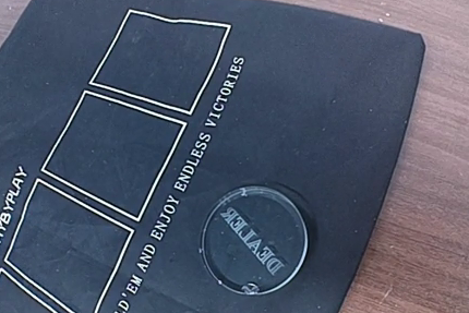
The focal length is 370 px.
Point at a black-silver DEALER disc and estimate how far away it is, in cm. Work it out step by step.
Location: (255, 232)
Opposite edges: (254, 187), (254, 295)
Size in the image = 295 - 187 = 108 px
Physical size: about 6.0 cm
Distance = focal length * physical size / size in the image = 370 * 6.0 / 108 = 20.6 cm
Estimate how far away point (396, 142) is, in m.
0.195
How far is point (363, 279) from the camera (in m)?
0.190
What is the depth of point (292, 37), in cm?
22.8
